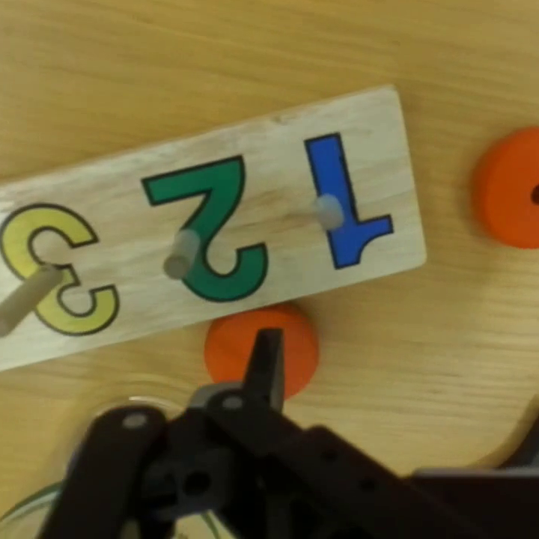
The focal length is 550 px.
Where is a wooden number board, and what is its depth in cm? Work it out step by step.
Location: (231, 182)
Edges: (99, 159), (143, 335)
Apparent span = sqrt((143 - 99)^2 + (335 - 159)^2) = 181 px
True span: about 5.5 cm
Depth = focal length * true span / apparent span = 550 * 5.5 / 181 = 16.7 cm
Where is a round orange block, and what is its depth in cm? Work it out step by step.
Location: (537, 171)
Edges: (536, 127), (536, 248)
Apparent span = 248 - 127 = 121 px
True span: about 3.6 cm
Depth = focal length * true span / apparent span = 550 * 3.6 / 121 = 16.4 cm
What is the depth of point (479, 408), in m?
0.204
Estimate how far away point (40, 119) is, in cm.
15.0
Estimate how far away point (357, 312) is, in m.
0.183
